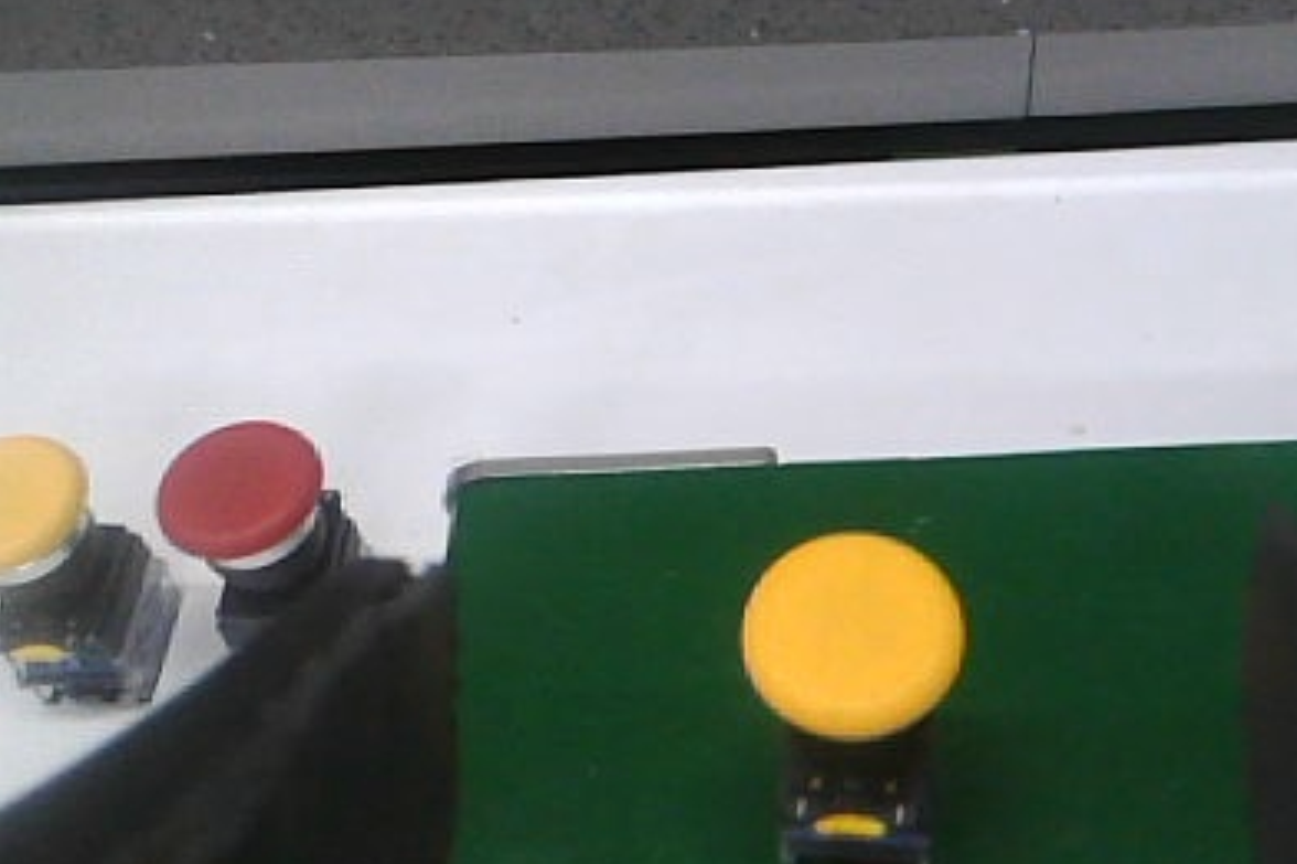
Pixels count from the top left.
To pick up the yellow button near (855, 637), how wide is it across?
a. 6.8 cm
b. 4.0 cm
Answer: b. 4.0 cm
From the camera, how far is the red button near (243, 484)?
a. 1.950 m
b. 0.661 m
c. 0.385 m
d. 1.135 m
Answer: c. 0.385 m
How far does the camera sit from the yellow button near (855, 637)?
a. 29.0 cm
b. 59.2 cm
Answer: a. 29.0 cm
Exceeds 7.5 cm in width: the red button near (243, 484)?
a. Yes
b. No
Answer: b. No
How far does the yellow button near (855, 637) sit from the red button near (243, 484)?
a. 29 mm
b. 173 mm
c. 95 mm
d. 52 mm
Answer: b. 173 mm
